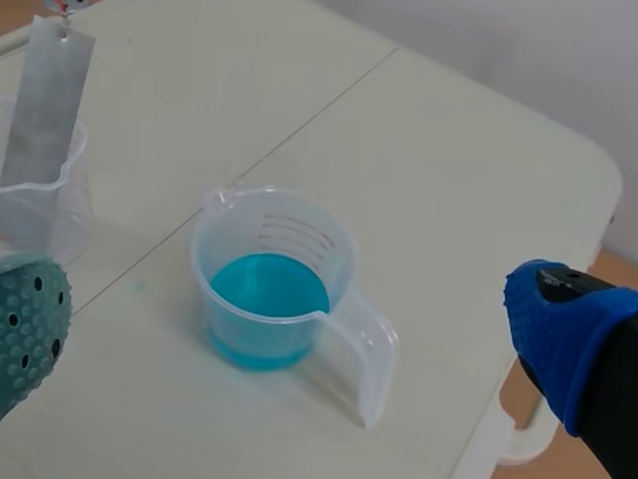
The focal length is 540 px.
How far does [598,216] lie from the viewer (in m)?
0.486

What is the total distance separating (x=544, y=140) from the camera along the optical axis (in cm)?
54.2

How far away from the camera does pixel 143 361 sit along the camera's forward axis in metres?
0.347

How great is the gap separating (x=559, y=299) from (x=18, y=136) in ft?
1.179

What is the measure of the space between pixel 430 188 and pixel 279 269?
0.183 metres

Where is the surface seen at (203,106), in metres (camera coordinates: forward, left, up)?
(0.507, 0.106, 0.123)

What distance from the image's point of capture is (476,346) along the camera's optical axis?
38.6 centimetres

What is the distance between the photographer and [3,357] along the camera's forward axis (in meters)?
0.093

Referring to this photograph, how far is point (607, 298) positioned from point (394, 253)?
343mm

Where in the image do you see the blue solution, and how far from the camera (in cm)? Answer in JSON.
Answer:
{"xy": [262, 290], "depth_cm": 35.8}

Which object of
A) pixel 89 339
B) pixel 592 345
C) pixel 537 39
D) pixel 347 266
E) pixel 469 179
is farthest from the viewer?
pixel 537 39

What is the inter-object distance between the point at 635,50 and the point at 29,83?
621mm

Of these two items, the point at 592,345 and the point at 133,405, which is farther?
the point at 133,405

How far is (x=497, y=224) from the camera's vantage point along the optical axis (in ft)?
1.519

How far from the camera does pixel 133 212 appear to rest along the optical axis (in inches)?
16.60

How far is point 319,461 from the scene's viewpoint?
321 millimetres

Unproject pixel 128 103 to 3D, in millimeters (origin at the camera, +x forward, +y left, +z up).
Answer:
(496, 172, 122)

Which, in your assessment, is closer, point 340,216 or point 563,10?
point 340,216
